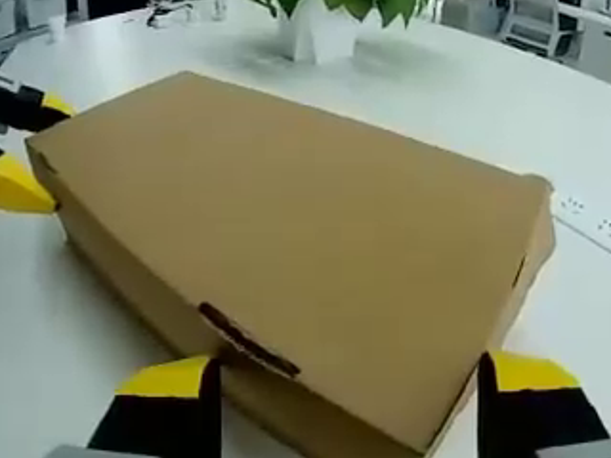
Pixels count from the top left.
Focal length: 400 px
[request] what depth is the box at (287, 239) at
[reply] Maybe 14.6cm.
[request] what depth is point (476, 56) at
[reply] Maybe 72.4cm.
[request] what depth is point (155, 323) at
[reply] Maybe 18.2cm.
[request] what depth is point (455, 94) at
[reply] Maybe 52.9cm.
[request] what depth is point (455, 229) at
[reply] Maybe 14.5cm.
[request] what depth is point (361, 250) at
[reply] Maybe 13.9cm.
